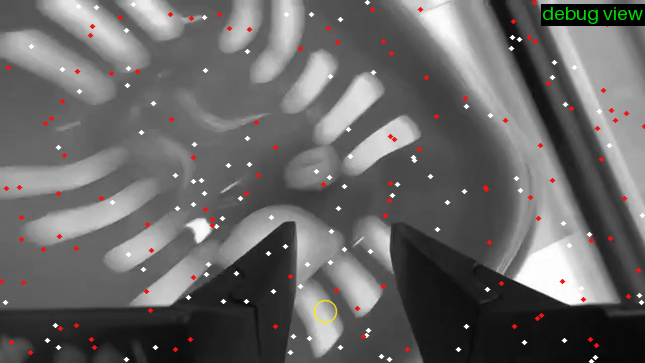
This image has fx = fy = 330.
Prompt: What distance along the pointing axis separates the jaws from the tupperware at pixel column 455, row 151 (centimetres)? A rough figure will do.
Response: 3cm

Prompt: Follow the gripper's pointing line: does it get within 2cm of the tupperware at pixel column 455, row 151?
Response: no

